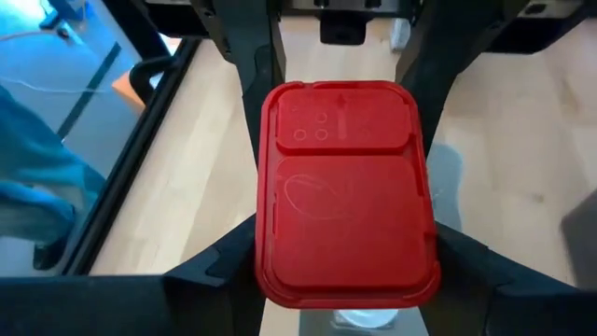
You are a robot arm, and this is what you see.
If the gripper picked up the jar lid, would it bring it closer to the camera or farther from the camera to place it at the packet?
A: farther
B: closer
B
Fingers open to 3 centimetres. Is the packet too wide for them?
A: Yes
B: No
A
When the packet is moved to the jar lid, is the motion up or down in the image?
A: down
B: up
A
